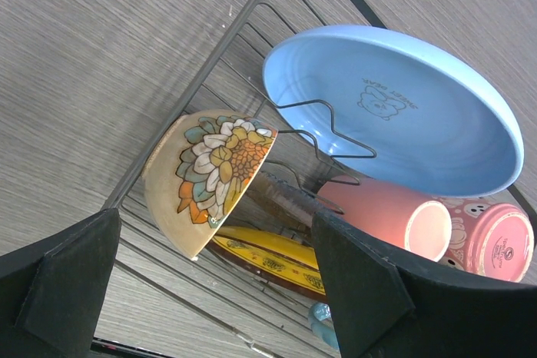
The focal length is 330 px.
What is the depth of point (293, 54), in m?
0.252
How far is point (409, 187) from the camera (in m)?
0.310
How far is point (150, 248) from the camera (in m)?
0.312
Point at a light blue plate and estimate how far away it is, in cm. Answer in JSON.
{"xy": [418, 106], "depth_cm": 24.6}
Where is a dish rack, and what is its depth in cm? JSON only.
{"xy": [246, 37], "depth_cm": 32.9}
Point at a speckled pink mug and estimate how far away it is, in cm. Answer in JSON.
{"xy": [492, 237], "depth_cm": 28.6}
